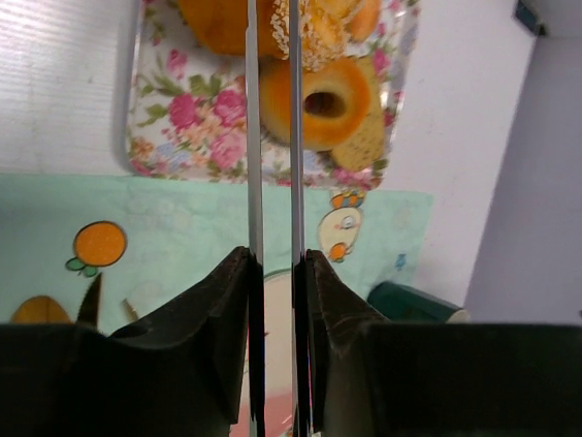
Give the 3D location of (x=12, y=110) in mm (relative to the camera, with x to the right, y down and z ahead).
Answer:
(-159, -62, 230)

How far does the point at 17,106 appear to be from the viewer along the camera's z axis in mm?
230

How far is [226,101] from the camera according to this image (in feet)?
1.044

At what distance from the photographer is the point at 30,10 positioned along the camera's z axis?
0.222 meters

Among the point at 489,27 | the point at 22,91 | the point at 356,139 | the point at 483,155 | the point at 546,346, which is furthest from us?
the point at 483,155

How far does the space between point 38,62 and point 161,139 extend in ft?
0.284

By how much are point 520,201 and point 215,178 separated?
0.660m

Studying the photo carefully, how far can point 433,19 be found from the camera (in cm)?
47.6

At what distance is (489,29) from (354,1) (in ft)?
1.373

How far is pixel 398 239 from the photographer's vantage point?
0.555 m

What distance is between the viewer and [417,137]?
51.9cm

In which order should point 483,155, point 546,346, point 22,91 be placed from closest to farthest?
point 546,346 < point 22,91 < point 483,155

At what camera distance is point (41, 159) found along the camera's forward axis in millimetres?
246

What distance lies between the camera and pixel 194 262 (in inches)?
13.36

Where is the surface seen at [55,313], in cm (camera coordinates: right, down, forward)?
(-15.9, 6.4, 27.3)

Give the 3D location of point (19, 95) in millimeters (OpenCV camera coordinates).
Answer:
(-156, -70, 230)

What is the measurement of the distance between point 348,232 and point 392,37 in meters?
0.219

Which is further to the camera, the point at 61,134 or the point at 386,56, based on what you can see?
the point at 386,56

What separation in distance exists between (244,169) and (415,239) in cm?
33.3

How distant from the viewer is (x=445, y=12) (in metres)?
0.487

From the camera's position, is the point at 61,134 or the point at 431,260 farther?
the point at 431,260

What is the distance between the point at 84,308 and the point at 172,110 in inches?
6.09
